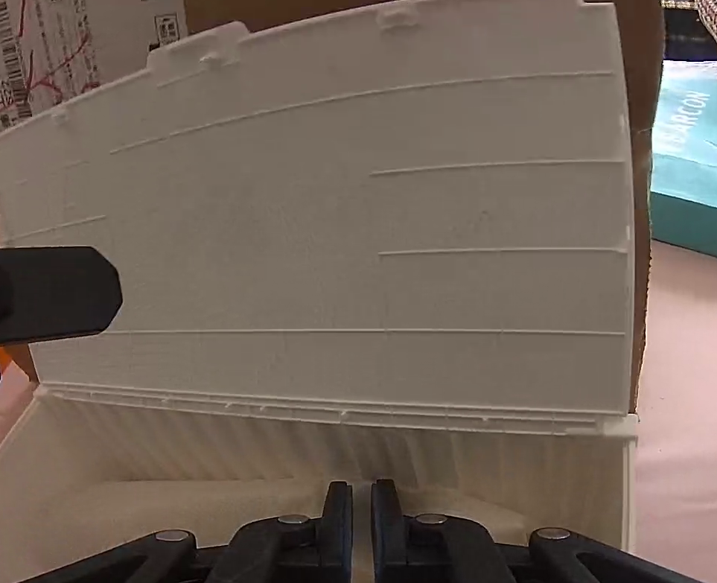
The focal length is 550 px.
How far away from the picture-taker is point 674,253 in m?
0.34

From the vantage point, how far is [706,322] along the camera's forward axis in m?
0.28

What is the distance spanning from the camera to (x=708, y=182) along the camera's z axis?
13.01 inches

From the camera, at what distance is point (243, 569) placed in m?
0.07

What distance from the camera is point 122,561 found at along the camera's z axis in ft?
0.25

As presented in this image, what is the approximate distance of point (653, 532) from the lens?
196mm

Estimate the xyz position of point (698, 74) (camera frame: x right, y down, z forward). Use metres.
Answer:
(0.373, -0.253, 0.501)

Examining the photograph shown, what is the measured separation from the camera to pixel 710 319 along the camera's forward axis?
0.918 feet

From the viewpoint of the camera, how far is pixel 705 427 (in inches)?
8.88

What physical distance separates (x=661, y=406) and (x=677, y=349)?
0.04m

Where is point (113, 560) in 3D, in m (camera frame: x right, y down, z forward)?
(-0.039, 0.041, 0.074)

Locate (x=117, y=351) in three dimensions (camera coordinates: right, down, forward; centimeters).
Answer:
(-9.5, 2.2, 20.5)

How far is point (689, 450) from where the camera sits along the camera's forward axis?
0.22m
